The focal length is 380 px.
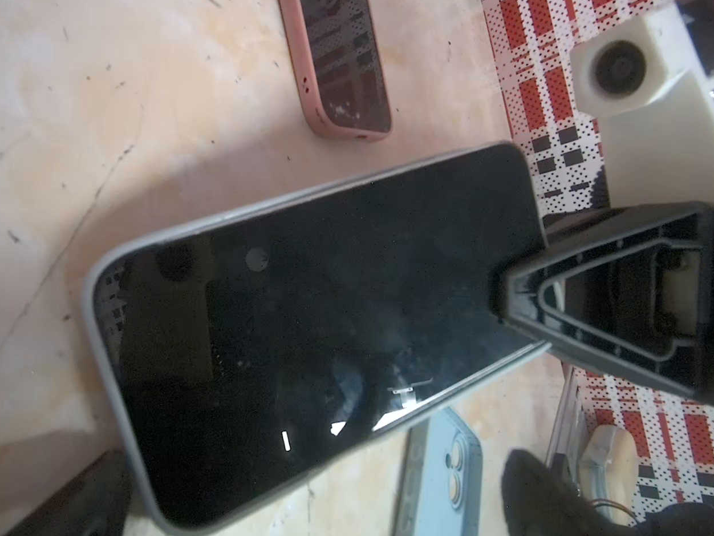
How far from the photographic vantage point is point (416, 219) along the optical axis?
131 millimetres

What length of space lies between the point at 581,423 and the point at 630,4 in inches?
20.55

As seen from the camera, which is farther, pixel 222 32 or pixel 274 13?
pixel 274 13

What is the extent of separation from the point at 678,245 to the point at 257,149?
0.522ft

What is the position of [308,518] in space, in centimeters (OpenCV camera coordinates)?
(-1.9, 8.7, 14.6)

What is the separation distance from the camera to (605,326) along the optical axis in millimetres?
176

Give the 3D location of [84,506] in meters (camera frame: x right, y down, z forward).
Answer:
(-0.058, 0.048, 0.077)

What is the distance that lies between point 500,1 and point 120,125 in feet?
2.08

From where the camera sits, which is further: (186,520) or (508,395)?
(508,395)

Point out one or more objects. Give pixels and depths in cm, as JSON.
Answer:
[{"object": "phone", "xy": [322, 330], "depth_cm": 11.5}]

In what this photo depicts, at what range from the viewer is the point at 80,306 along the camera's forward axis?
0.297 ft

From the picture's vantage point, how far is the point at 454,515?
9.23 inches

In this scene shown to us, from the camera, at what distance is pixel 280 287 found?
4.30 inches

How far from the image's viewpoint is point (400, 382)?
0.411ft

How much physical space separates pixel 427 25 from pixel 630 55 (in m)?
0.21

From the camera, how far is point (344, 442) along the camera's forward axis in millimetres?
116

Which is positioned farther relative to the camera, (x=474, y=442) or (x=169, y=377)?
(x=474, y=442)

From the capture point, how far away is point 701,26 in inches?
6.18
